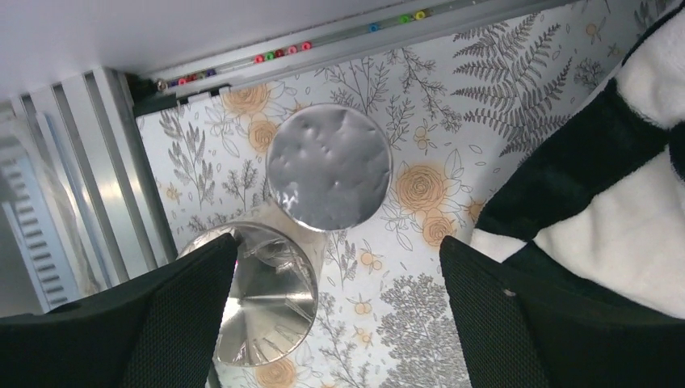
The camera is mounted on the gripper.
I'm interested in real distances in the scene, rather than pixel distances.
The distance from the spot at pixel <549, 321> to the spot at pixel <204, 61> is 35.6 centimetres.
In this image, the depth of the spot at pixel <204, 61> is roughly 33.6 centimetres.
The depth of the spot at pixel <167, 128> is 30.1 centimetres.
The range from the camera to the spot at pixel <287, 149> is 14.8 centimetres.
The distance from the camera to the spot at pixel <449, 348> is 31.8 centimetres.
